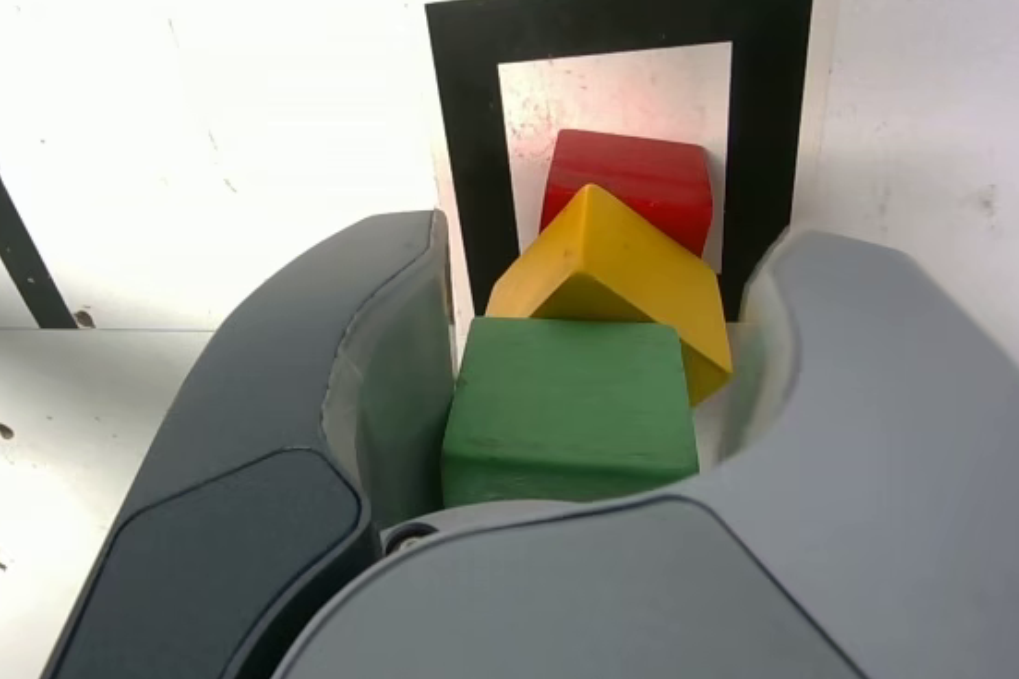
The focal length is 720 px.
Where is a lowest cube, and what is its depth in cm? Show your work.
Position in the image: (634, 185)
Edges: (549, 175), (713, 203)
Span in pixels = sqrt((713 - 549)^2 + (203 - 175)^2) = 166 px
Real span: about 4.0 cm
Distance = focal length * real span / span in pixels = 720 * 4.0 / 166 = 17.3 cm
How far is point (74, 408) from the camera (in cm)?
32.7
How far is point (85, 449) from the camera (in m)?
0.34
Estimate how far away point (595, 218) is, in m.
0.15
